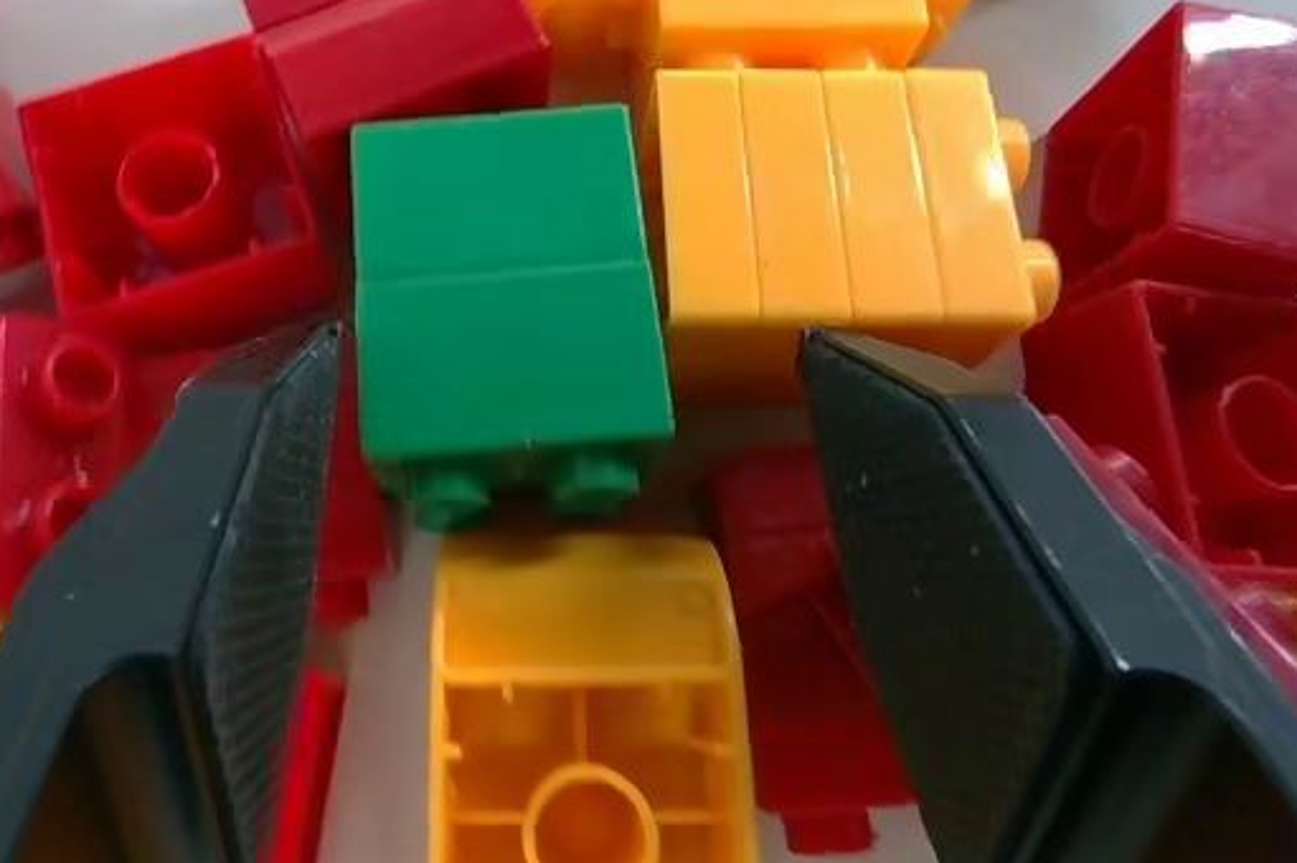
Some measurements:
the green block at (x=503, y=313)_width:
3 cm
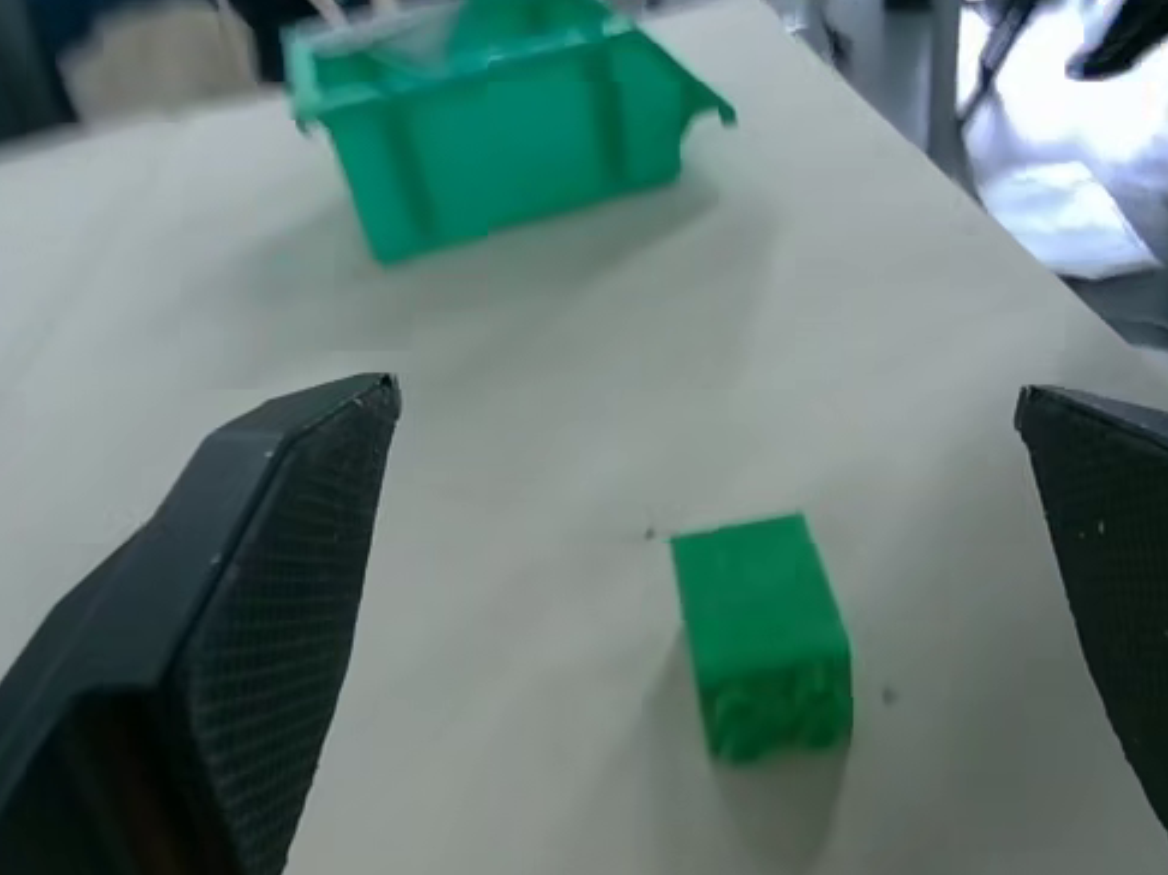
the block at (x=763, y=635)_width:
3 cm
